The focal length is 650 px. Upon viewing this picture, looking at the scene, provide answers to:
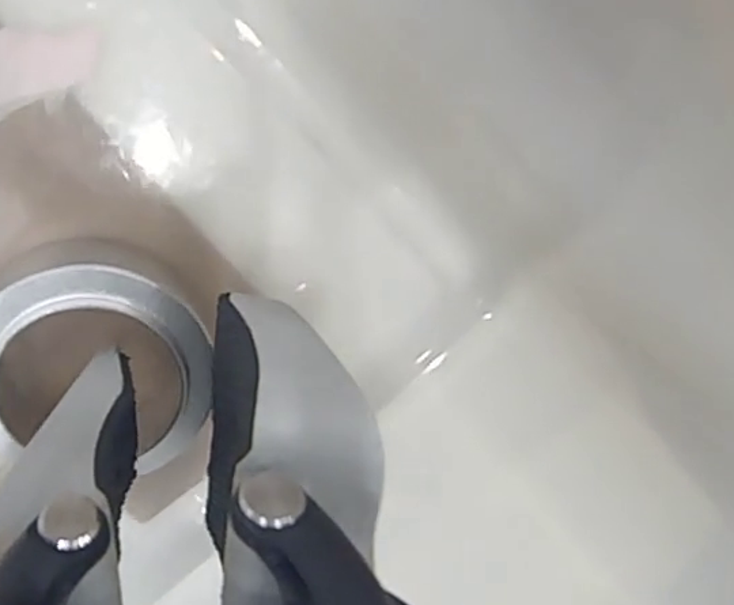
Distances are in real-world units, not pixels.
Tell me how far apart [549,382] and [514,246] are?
0.04 m

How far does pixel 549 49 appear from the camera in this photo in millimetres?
133

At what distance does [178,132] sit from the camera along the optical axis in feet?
0.38

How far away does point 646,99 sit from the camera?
0.14m

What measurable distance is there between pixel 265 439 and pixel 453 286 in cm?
6.8

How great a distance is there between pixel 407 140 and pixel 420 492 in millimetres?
93

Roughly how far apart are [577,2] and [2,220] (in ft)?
0.36

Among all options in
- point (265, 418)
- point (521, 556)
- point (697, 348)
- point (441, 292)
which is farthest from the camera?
point (521, 556)

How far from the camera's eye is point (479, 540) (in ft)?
0.63

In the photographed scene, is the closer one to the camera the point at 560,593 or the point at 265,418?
the point at 265,418

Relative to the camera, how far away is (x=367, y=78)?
0.399 feet

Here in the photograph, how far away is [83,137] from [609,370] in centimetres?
13.5

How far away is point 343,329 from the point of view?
0.14 meters

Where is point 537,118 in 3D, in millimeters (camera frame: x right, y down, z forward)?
(31, -34, 138)

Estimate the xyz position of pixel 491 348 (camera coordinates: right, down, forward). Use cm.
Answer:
(2.8, 1.1, 16.2)

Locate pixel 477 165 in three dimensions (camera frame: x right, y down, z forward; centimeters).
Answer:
(2.0, -2.6, 13.8)

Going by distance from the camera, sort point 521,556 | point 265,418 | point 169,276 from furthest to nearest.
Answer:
point 521,556, point 169,276, point 265,418

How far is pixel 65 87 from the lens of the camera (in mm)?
104

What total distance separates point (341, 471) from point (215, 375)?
0.03 m

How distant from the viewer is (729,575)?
23.8 cm

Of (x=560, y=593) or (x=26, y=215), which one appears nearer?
(x=26, y=215)

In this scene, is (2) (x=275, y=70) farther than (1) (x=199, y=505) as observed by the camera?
No

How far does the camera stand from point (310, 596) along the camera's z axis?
0.07 m
